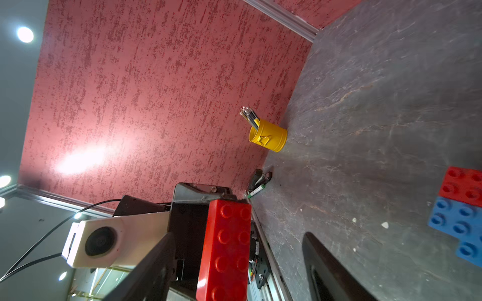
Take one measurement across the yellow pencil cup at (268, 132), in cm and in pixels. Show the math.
Physical size ≈ 8.2 cm
Edge pixels: (263, 146), (272, 124)
Size in the image = √((272 − 263)² + (146 − 124)²) = 24 px
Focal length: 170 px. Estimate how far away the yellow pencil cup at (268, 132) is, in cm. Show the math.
Depth = focal length × physical size / size in the image = 170 × 8.2 / 24 = 58.1 cm
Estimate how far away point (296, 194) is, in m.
0.463
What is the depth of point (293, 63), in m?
0.745
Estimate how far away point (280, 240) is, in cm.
46.2
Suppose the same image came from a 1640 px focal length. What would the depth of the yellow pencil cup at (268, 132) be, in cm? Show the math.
Depth = focal length × physical size / size in the image = 1640 × 8.2 / 24 = 560.3 cm
